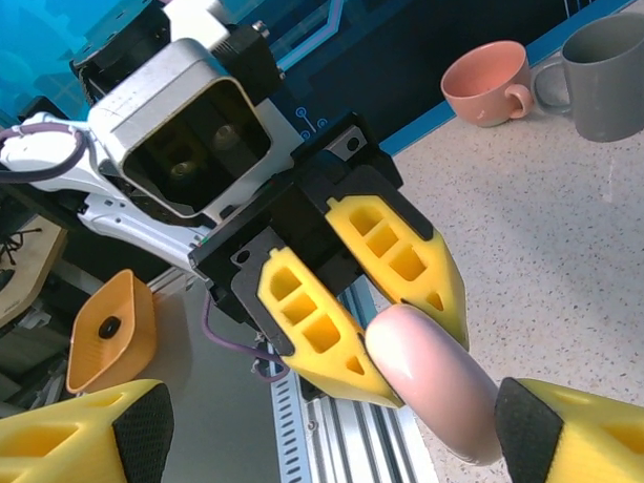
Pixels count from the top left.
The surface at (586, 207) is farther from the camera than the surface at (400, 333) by 33.8 centimetres.
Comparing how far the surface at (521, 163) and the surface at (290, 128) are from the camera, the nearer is the surface at (290, 128).
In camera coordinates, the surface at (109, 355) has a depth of 79.9 centimetres.
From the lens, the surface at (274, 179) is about 17.5 centimetres away.
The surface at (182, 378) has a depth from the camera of 65.8 centimetres.
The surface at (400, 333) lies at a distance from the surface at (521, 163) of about 50.6 centimetres.
